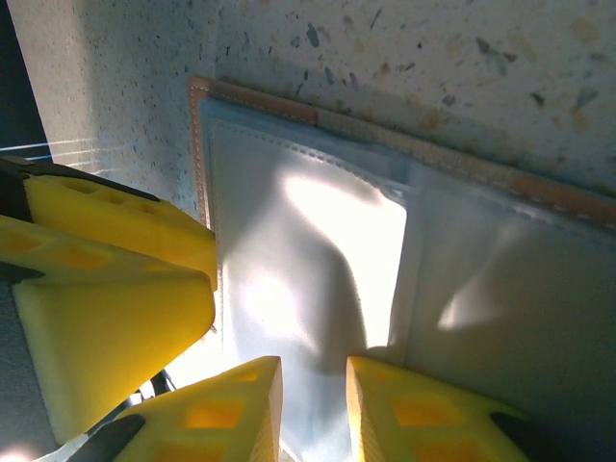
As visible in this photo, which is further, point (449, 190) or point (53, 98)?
point (53, 98)

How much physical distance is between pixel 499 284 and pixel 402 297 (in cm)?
2.0

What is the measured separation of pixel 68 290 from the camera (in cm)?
6.7

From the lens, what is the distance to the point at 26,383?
68mm

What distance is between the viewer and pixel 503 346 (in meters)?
0.063

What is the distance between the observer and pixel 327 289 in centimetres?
9.2

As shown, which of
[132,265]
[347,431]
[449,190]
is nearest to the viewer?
[449,190]

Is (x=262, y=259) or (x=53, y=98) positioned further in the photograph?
(x=53, y=98)

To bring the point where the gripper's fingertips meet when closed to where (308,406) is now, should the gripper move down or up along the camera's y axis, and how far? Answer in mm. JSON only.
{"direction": "down", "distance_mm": 19}

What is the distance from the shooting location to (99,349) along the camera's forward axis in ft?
0.240

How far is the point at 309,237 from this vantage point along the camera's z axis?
92 mm

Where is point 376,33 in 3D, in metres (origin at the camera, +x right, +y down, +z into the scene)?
(0.012, -0.037, 0.068)

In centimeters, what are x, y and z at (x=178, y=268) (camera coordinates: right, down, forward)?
(-3.1, 0.8, 9.0)

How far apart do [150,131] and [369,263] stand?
5.55 inches

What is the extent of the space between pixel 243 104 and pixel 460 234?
71mm

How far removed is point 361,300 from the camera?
0.085 metres

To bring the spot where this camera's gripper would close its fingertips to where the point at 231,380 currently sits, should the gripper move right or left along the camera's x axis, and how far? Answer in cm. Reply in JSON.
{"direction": "left", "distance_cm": 1.7}

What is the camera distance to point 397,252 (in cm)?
7.3

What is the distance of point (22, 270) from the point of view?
68 mm

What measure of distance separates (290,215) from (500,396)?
0.059m

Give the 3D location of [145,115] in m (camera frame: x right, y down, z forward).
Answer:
(-0.076, -0.056, 0.174)

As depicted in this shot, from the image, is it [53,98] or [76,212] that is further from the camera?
[53,98]

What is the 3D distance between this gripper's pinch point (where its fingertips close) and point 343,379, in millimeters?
10

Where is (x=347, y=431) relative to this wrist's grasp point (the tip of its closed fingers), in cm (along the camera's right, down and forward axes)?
(0.9, 2.1, 1.2)

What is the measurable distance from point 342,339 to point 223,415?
0.114ft

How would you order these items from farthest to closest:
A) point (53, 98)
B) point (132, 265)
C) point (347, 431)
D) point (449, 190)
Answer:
point (53, 98) > point (347, 431) > point (132, 265) > point (449, 190)

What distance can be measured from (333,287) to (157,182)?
0.134 metres
